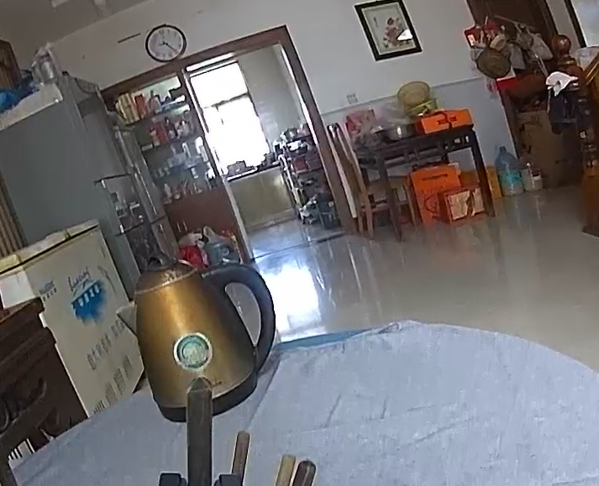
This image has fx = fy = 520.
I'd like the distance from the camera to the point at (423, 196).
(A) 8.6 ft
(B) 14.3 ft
B
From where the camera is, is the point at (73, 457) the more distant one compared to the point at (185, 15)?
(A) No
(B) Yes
A
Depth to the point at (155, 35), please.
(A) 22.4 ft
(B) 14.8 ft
B
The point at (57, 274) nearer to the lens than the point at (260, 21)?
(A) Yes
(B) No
A
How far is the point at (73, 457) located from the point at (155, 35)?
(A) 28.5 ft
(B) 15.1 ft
B
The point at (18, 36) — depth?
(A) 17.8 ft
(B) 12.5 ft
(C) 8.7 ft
B
